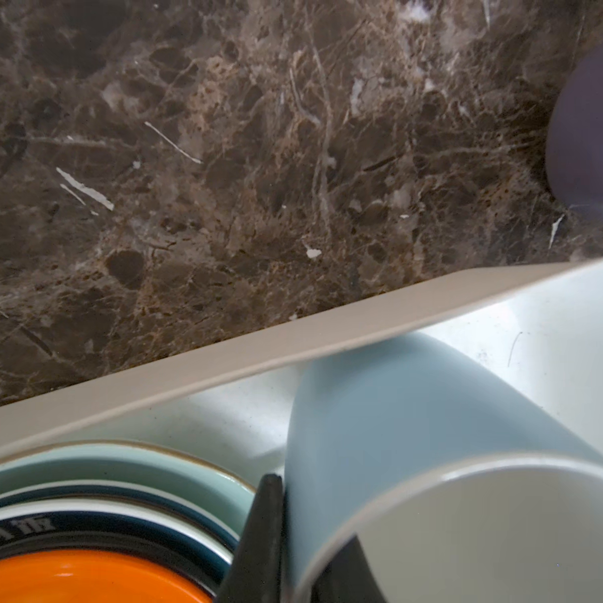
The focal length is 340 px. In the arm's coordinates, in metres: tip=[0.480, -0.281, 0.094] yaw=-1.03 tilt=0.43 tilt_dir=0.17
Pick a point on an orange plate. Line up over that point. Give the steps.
Orange plate: pixel (53, 579)
Spot straight below the gripper: (268, 402)
Offset right in the image ≈ -0.077 m
Offset up in the image ≈ -0.038 m
Image right, in the arm's axes = (cos(yaw), sin(yaw)) = (cos(-1.03), sin(-1.03)) = (0.515, -0.857)
Image up, in the arm's axes = (-sin(yaw), cos(yaw)) = (0.857, 0.515)
Move = offset right · image right + offset up · image up = -0.077 · (0.515, -0.857) + (-0.038) · (0.857, 0.515) = (-0.072, 0.046) m
Target = tip + move = (0.480, -0.281) + (-0.072, 0.046) = (0.408, -0.235) m
Distance to move = √((-0.072)² + 0.046²) = 0.085 m
Lined up before the move (within 0.02 m)? 0.085 ≥ 0.02, so no
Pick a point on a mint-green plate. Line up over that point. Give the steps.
Mint-green plate: pixel (131, 470)
Spot straight below the gripper: (268, 402)
Offset right in the image ≈ -0.058 m
Offset up in the image ≈ -0.015 m
Image right, in the arm's axes = (cos(yaw), sin(yaw)) = (cos(-1.03), sin(-1.03)) = (0.515, -0.857)
Image up, in the arm's axes = (-sin(yaw), cos(yaw)) = (0.857, 0.515)
Move = offset right · image right + offset up · image up = -0.058 · (0.515, -0.857) + (-0.015) · (0.857, 0.515) = (-0.043, 0.042) m
Target = tip + move = (0.480, -0.281) + (-0.043, 0.042) = (0.437, -0.239) m
Distance to move = √((-0.043)² + 0.042²) = 0.060 m
Lined up before the move (within 0.02 m)? 0.060 ≥ 0.02, so no
